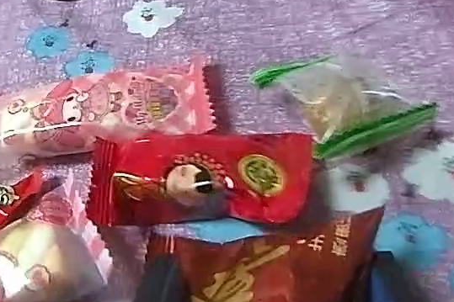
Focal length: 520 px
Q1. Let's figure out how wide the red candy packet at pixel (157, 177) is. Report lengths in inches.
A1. 0.9

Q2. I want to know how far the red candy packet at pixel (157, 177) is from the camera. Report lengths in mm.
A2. 141

